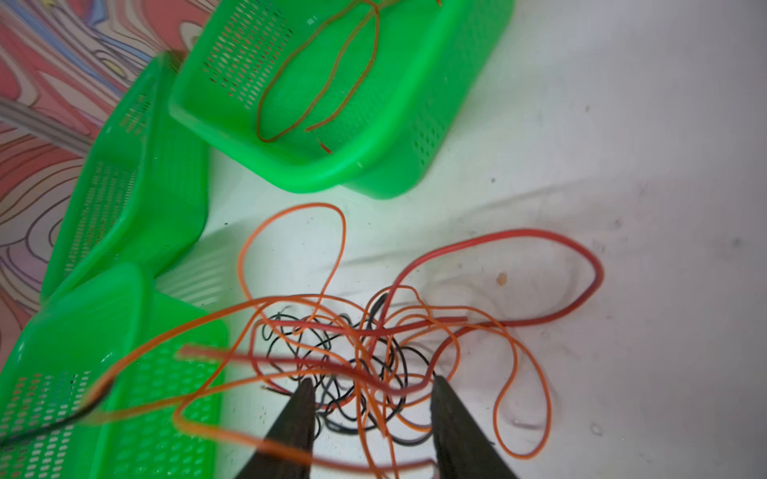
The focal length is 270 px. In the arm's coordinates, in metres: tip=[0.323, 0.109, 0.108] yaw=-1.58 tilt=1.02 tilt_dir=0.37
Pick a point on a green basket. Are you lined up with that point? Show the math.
Green basket: at (384, 137)
Going straight down, the gripper lands at: (442, 384)
Offset right in the image ≈ 0.014 m, after correcting for the viewing angle (in raw pixels, the point is left of the landing spot)
Offset up in the image ≈ 0.099 m
Image right, in the arm's axes = (cos(yaw), sin(yaw)) = (cos(-1.58), sin(-1.58)) = (-0.009, -1.000)
Image up, in the arm's axes = (-sin(yaw), cos(yaw)) = (1.000, -0.009)
Move = offset right × image right + offset up × image up = 0.014 × (-0.009, -1.000) + 0.099 × (1.000, -0.009) = (0.099, -0.015) m
Goal = tip + move = (0.323, 0.109) + (0.099, -0.015) = (0.422, 0.094) m
Distance to move = √(0.099² + (-0.015)²) = 0.100 m
Lined up (within 0.02 m)? 0.100 ≥ 0.02, so no
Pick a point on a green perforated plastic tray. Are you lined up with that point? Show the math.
Green perforated plastic tray: at (113, 313)
Going straight down, the gripper lands at: (442, 384)
Offset right in the image ≈ -0.361 m
Offset up in the image ≈ 0.068 m
Image right, in the arm's axes = (cos(yaw), sin(yaw)) = (cos(-1.58), sin(-1.58)) = (-0.009, -1.000)
Image up, in the arm's axes = (-sin(yaw), cos(yaw)) = (1.000, -0.009)
Move = offset right × image right + offset up × image up = -0.361 × (-0.009, -1.000) + 0.068 × (1.000, -0.009) = (0.071, 0.360) m
Goal = tip + move = (0.323, 0.109) + (0.071, 0.360) = (0.394, 0.469) m
Distance to move = √(0.071² + 0.360²) = 0.367 m
Lined up (within 0.02 m)? 0.367 ≥ 0.02, so no
